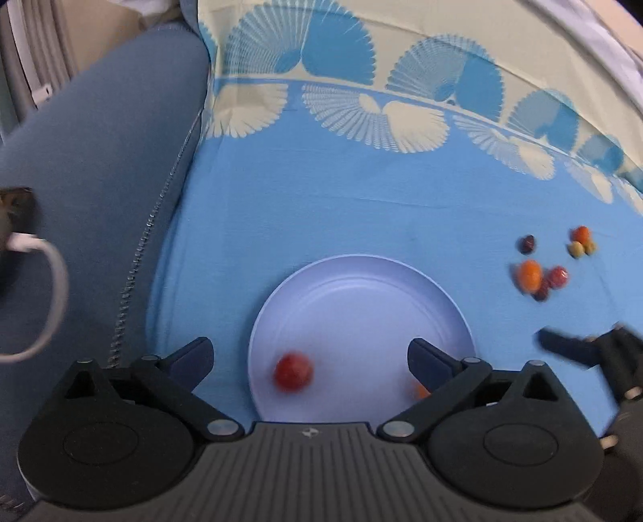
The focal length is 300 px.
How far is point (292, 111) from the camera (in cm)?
45.2
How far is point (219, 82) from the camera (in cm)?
41.7
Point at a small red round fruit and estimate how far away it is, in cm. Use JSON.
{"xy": [293, 372], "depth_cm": 21.7}
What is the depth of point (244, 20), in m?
0.350
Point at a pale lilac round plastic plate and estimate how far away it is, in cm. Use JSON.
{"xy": [362, 281], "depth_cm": 28.1}
